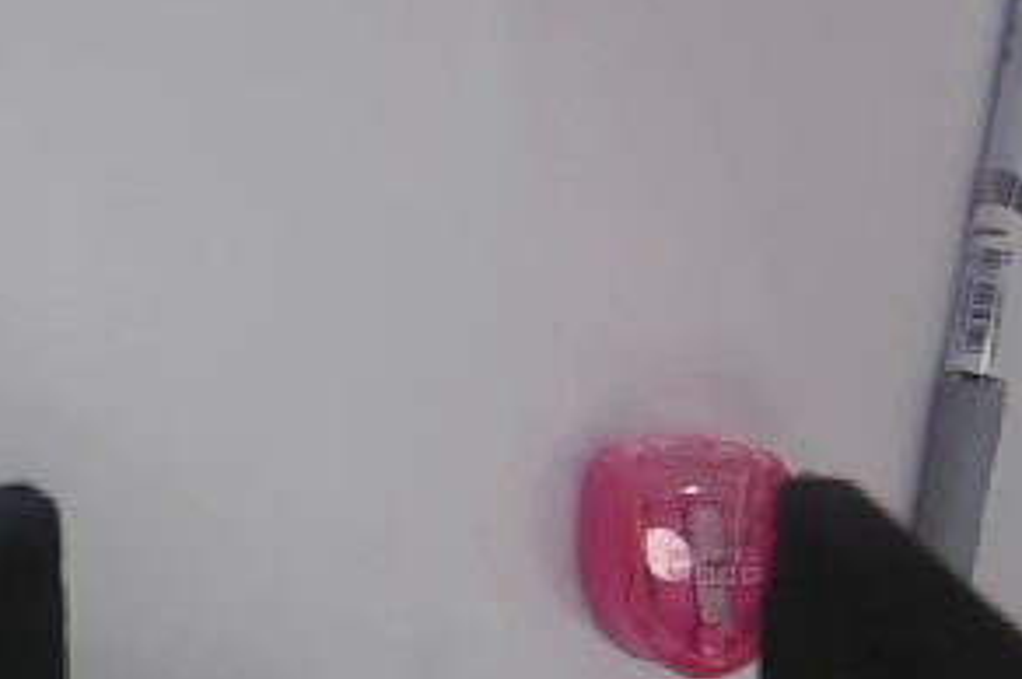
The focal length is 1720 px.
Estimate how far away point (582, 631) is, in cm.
31.2
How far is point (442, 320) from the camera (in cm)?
30.9
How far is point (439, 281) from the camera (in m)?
0.309
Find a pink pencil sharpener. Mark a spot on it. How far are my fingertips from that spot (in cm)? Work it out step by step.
Where the fingertips would meet: at (418, 606), depth ≈ 12.0 cm
Pink pencil sharpener: at (677, 509), depth ≈ 30.3 cm
Forward = object depth − fingertip depth = 30.3 − 12.0 = 18.3 cm
Right of the fingertips ≈ 4.9 cm
Down from the fingertips ≈ 3.1 cm
Total distance = √(forward² + right² + down²) = √(18.3² + 4.9² + 3.1²) = 19.2 cm
